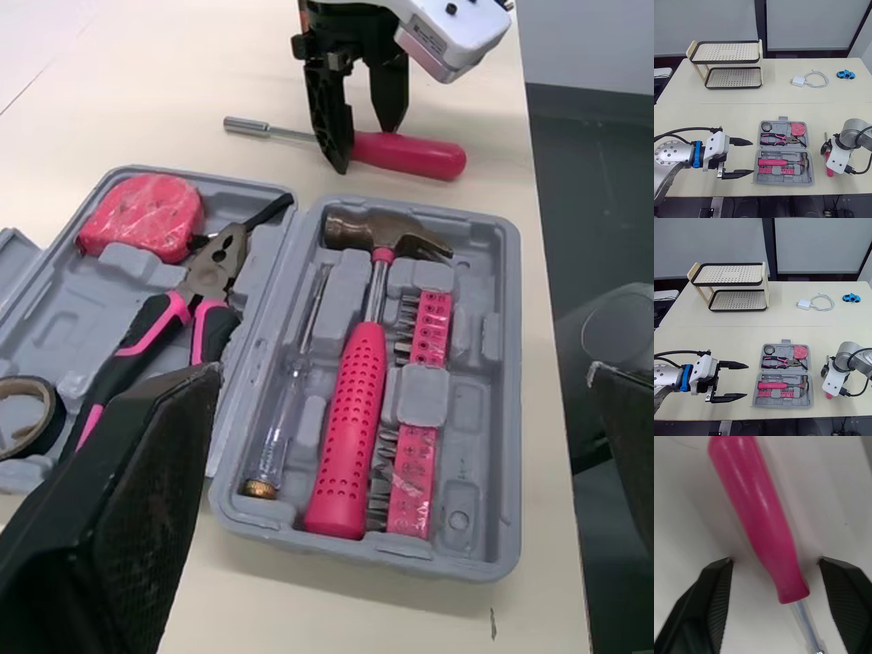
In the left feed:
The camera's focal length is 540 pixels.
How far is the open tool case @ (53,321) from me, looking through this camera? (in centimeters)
27.5 cm
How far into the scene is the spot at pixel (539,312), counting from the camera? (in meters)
0.282 m
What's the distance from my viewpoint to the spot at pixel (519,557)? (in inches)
7.4 in
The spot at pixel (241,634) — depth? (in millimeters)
194 mm
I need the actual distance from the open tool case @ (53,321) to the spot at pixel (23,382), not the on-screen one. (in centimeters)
3.9 cm
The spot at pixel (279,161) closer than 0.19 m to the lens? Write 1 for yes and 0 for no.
0
